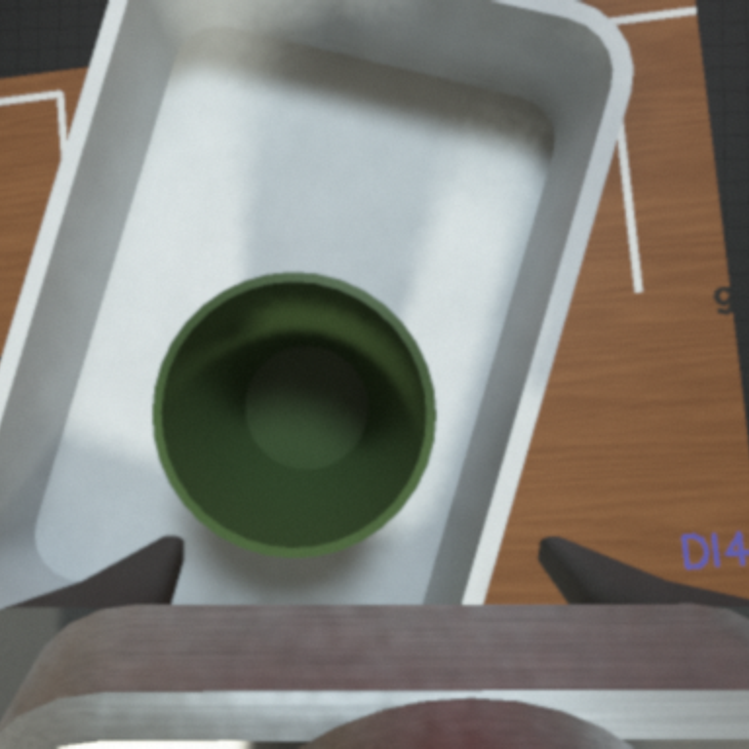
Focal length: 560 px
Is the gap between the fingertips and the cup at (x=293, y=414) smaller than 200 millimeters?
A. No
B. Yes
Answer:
B.
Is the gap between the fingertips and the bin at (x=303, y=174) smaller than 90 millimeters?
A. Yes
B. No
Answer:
B.
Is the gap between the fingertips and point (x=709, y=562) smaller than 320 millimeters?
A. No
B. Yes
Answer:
B.
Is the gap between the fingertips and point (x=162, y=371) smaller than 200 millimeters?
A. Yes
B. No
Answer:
A.
